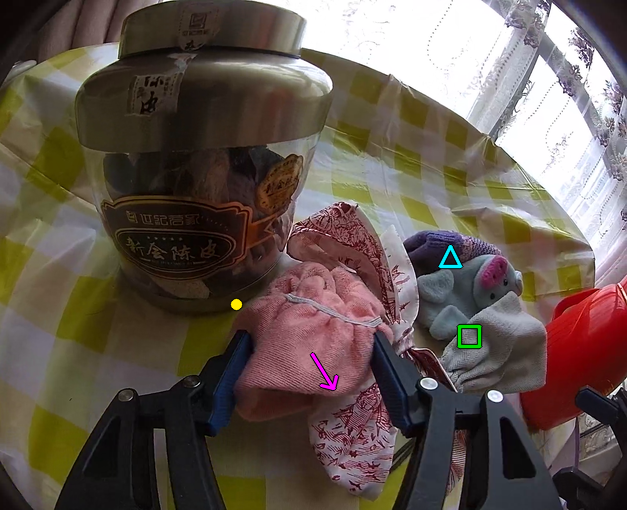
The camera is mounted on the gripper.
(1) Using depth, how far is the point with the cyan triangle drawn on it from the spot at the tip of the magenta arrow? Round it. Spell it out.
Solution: Seven inches.
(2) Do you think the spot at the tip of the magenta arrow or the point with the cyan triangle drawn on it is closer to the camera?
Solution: The spot at the tip of the magenta arrow.
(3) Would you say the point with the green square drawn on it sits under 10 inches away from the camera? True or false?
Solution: True.
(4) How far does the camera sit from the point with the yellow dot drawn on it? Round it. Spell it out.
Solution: Six inches.
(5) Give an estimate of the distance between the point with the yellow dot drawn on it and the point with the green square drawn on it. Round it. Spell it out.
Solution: Seven inches.
